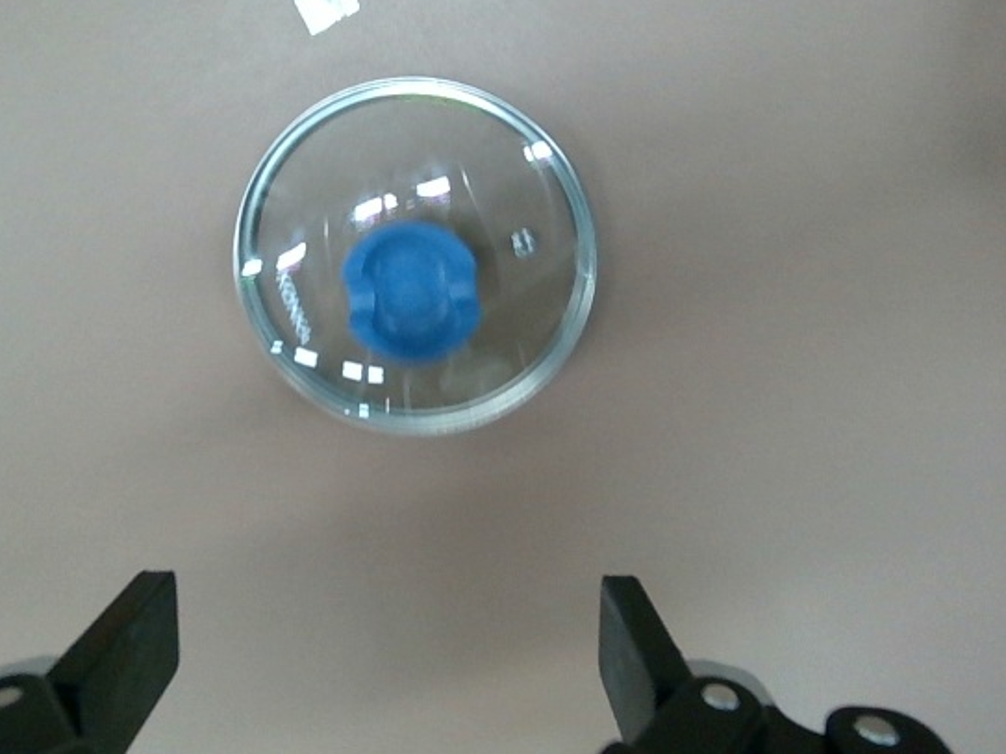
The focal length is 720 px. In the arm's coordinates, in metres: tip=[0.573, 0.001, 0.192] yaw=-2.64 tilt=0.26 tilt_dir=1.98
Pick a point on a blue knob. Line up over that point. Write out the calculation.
Blue knob: pixel (408, 289)
Where the gripper would land: (420, 342)
Gap right in the image ≈ -0.005 m
Gap up in the image ≈ 0.022 m
Image right, in the arm's axes = (cos(yaw), sin(yaw)) = (cos(-2.64), sin(-2.64)) = (-0.877, -0.481)
Image up, in the arm's axes = (-sin(yaw), cos(yaw)) = (0.481, -0.877)
Move = gap right * image right + gap up * image up = -0.005 * (-0.877, -0.481) + 0.022 * (0.481, -0.877) = (0.015, -0.017) m
Goal = tip + move = (0.573, 0.001) + (0.015, -0.017) = (0.588, -0.016) m
Distance to move = sqrt(0.015^2 + (-0.017)^2) = 0.023 m
Lined up to begin with (within 0.02 m)? 0.023 >= 0.02, so no
